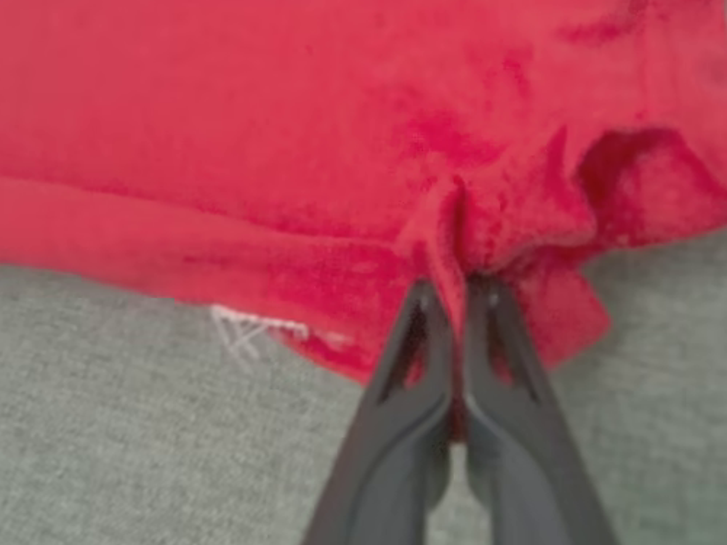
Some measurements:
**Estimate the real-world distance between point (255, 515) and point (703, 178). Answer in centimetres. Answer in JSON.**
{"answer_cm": 9.8}

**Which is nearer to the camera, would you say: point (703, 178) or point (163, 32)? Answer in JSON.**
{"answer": "point (703, 178)"}

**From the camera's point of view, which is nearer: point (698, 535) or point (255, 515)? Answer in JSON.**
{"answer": "point (698, 535)"}

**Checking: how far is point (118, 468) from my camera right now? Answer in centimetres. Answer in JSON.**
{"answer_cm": 14.4}

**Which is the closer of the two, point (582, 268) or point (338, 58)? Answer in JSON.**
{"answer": "point (582, 268)"}

